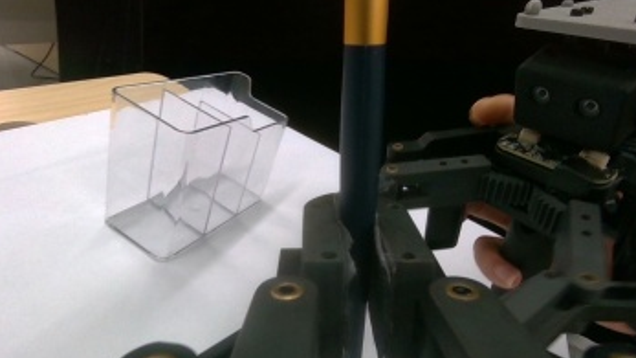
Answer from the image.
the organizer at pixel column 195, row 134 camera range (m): 0.225
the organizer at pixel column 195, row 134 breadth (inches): 4.9
